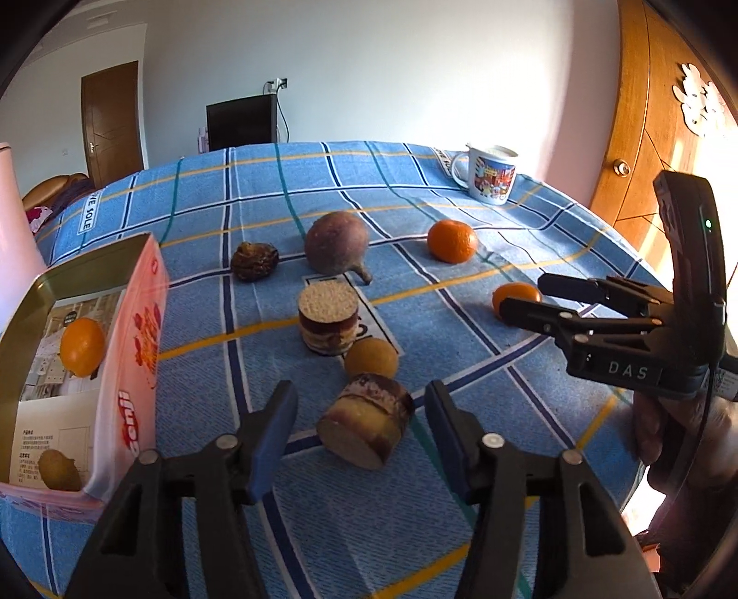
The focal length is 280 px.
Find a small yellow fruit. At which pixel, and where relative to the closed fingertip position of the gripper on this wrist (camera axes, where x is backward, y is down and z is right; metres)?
(371, 358), offset (-0.004, -0.014, 0.006)

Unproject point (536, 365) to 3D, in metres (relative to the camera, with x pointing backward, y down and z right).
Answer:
(-0.163, 0.034, 0.119)

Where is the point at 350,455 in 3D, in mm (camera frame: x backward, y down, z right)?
(-105, 57, -4)

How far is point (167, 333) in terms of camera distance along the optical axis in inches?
6.22

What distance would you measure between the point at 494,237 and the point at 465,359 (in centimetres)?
20.7

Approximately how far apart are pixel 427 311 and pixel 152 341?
0.607 feet

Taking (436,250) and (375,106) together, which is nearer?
(436,250)

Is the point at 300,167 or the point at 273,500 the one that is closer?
the point at 273,500

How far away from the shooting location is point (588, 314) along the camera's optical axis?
214 mm

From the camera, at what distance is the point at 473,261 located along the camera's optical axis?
0.255m

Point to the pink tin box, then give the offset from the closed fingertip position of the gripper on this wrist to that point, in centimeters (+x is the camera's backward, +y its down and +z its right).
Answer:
(134, 350), offset (1.9, -1.6, -11.8)

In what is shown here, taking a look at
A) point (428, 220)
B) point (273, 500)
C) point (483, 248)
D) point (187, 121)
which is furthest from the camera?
point (187, 121)

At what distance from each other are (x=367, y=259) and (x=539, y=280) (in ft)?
0.489

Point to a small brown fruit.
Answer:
(59, 470)

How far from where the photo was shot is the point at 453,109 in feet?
2.980

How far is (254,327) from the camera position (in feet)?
0.548

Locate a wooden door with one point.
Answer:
(646,115)

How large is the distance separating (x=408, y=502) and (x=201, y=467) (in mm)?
85

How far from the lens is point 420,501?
0.330ft

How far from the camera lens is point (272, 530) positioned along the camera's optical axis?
8.5 cm

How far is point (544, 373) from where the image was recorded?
0.517ft
